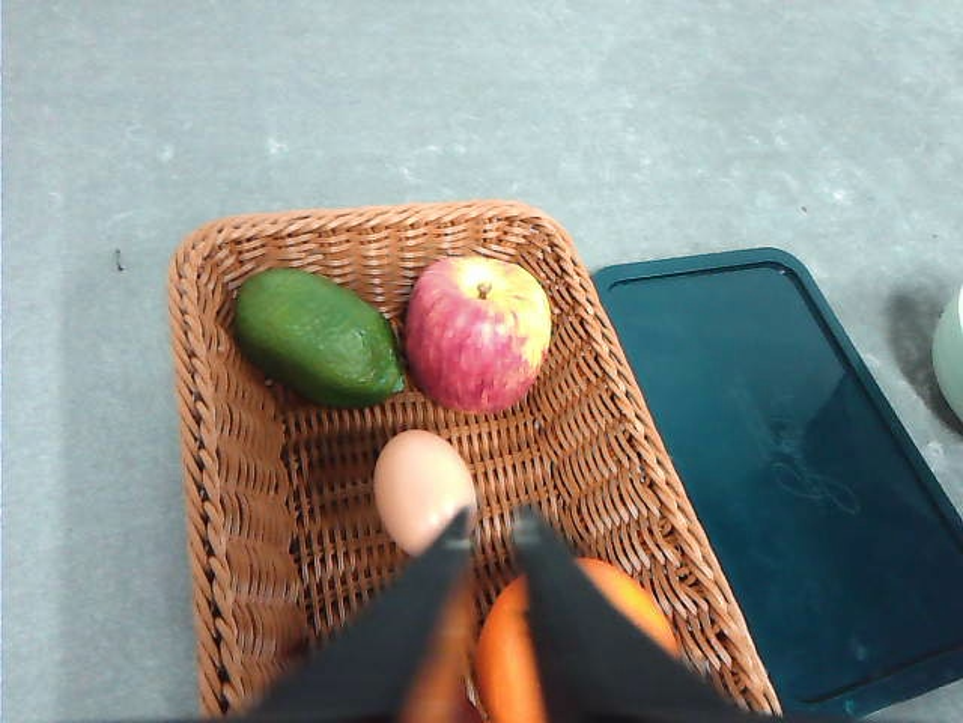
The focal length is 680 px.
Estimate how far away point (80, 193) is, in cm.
39.6
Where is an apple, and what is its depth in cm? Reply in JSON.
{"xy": [479, 312], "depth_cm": 30.3}
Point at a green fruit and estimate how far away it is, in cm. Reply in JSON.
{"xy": [306, 327], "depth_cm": 30.3}
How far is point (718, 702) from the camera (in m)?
0.070
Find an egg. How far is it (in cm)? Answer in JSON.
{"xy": [423, 478], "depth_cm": 29.1}
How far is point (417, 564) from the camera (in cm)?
10.1
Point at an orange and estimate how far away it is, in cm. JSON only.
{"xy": [506, 669], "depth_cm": 24.8}
